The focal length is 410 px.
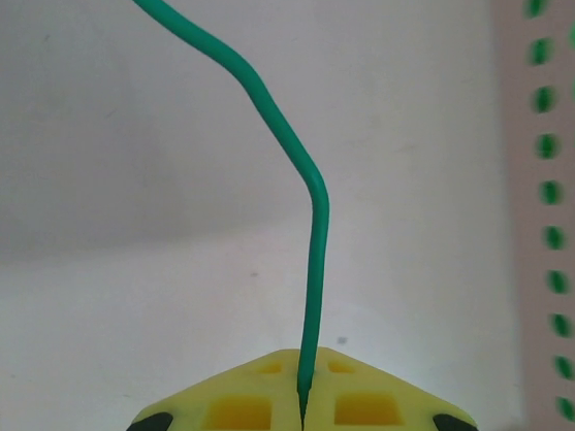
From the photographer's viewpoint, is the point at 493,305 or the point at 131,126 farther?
the point at 493,305

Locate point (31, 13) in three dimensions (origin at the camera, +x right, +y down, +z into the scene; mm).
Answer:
(-75, -59, 119)

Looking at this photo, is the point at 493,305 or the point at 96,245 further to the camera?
the point at 493,305

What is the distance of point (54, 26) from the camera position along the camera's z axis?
120 millimetres

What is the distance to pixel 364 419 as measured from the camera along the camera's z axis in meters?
0.071

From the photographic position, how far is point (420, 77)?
0.447ft

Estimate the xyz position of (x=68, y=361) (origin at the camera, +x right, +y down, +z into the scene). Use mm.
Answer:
(-69, 46, 127)

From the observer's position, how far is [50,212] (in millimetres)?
124

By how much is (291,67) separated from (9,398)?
0.136m

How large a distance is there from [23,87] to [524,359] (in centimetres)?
19.2

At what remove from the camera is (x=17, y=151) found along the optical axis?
12.1 cm

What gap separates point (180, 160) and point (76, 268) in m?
0.046

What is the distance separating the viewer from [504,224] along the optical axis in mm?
144

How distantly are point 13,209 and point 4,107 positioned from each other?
0.099 ft

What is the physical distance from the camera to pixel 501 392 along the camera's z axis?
0.150 metres

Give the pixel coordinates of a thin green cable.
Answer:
[318,232]

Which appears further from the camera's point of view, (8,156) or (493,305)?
(493,305)

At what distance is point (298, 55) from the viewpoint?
13.1 centimetres
